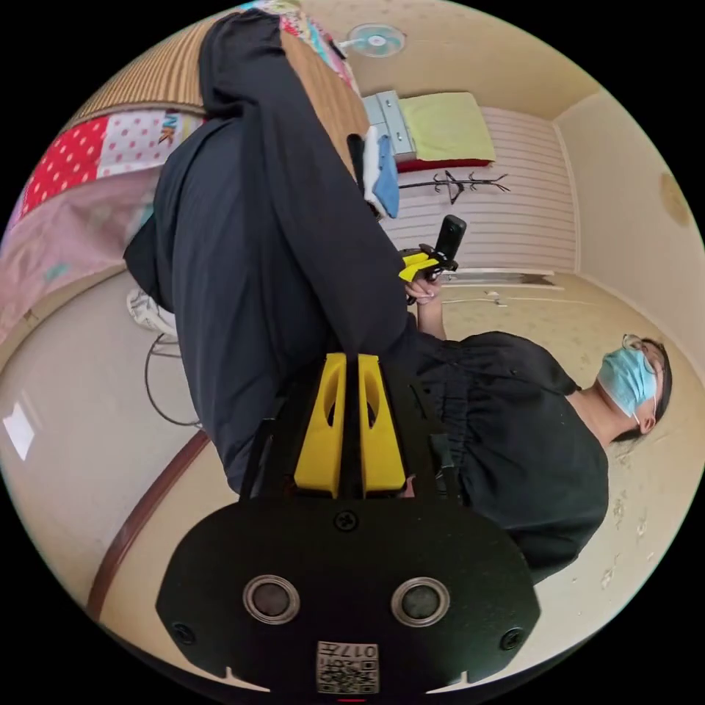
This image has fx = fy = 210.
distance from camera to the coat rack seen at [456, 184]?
approximately 177.5 centimetres
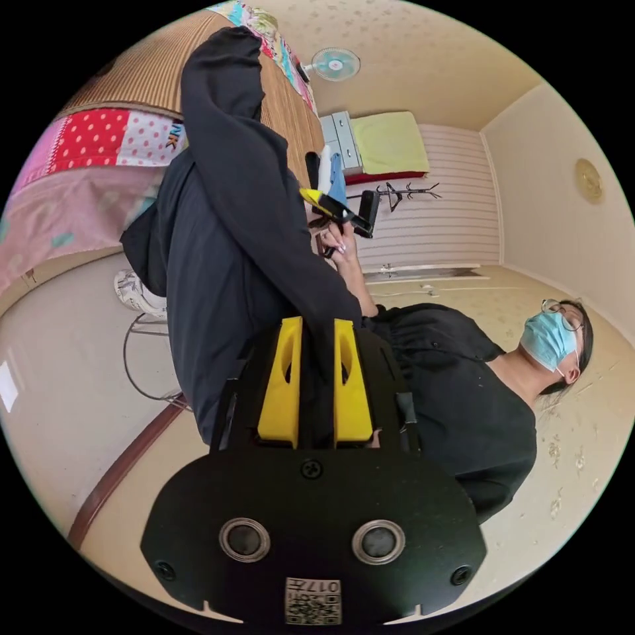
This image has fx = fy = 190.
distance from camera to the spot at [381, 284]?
approximately 198.2 centimetres
